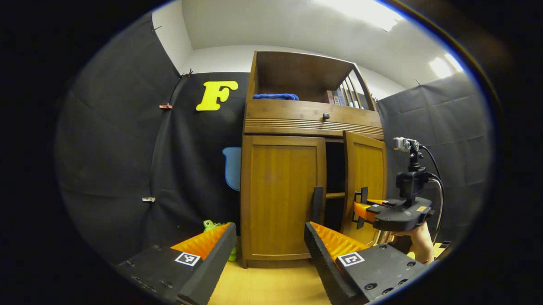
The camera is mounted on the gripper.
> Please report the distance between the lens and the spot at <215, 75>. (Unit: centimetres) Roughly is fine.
103cm
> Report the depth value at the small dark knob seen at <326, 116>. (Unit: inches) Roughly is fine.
19in
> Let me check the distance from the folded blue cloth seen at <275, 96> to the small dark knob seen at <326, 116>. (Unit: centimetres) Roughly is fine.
23cm
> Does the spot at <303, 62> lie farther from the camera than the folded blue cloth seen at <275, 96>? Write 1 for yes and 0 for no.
1
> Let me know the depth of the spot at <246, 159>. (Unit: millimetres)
464mm
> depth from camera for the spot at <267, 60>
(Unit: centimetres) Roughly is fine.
71cm
